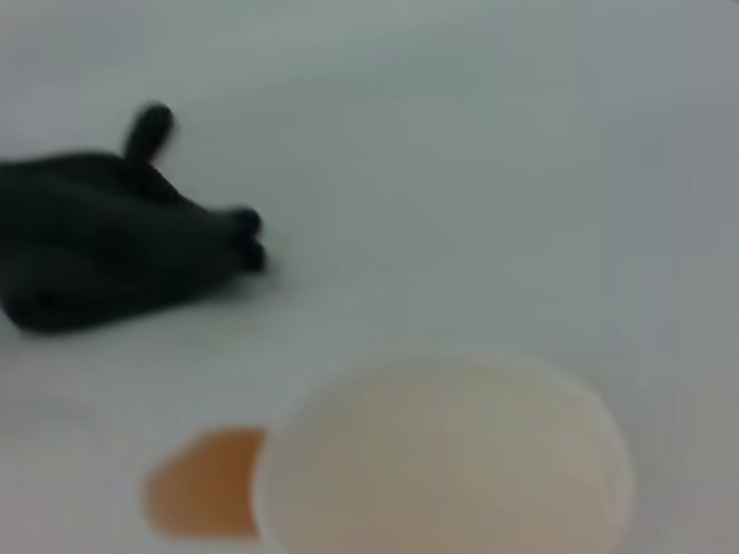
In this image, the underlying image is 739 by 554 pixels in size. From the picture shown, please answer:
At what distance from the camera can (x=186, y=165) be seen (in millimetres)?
504

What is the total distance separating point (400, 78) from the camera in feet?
1.837

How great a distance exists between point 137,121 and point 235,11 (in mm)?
135

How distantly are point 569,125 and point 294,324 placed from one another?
0.561ft

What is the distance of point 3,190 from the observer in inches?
17.37

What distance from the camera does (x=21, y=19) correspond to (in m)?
0.635

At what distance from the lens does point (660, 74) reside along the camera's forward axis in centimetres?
55.1

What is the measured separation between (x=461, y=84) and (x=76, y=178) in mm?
184

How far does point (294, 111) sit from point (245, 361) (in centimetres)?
17.5

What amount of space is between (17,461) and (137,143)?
0.182 meters

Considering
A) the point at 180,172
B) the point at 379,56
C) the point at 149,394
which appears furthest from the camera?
the point at 379,56

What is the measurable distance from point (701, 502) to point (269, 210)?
0.670 ft

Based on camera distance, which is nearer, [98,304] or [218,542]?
[218,542]

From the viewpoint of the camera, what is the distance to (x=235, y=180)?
493 millimetres

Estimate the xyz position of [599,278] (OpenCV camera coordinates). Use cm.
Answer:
(7.9, 0.0, 42.5)

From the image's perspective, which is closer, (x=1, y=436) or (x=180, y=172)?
(x=1, y=436)

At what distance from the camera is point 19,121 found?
54.4 cm

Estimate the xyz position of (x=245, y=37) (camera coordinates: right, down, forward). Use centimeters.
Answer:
(-6.1, -11.8, 60.4)

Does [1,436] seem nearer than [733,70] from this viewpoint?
Yes

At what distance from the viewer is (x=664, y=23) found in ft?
1.946

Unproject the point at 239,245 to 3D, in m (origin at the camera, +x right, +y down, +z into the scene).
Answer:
(-0.044, -0.011, 0.416)

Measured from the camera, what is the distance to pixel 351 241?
453mm

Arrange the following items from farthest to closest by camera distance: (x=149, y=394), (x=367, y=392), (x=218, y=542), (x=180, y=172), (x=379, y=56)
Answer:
(x=379, y=56), (x=180, y=172), (x=149, y=394), (x=218, y=542), (x=367, y=392)
